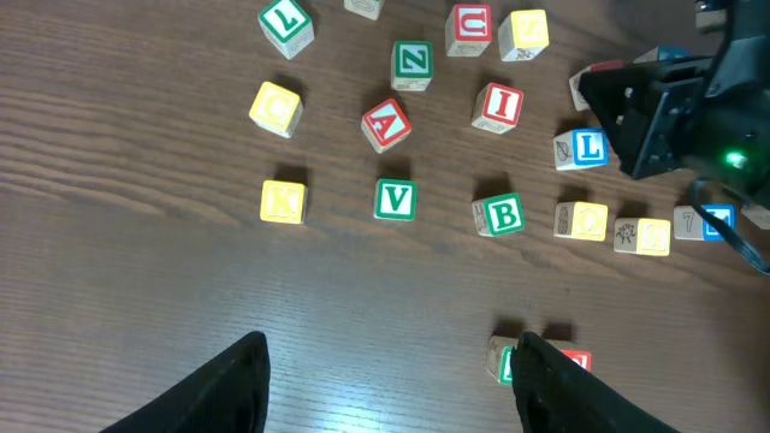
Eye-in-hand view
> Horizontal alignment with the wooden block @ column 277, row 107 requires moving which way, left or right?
Left.
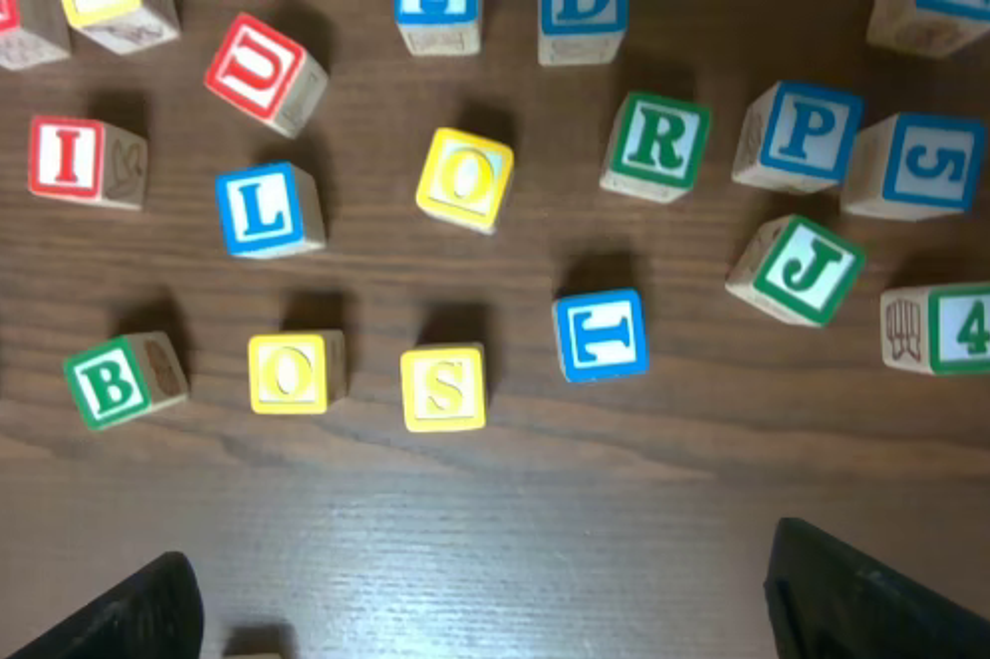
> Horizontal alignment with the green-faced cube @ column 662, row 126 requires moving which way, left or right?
Right.
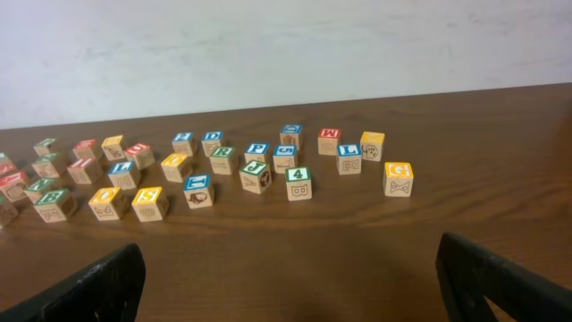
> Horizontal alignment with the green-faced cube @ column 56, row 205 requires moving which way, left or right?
Left.
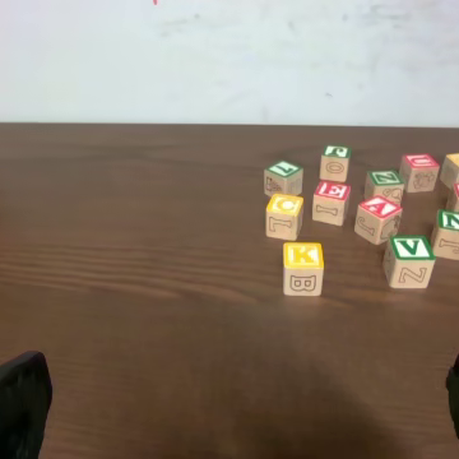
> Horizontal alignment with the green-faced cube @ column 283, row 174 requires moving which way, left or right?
Right.
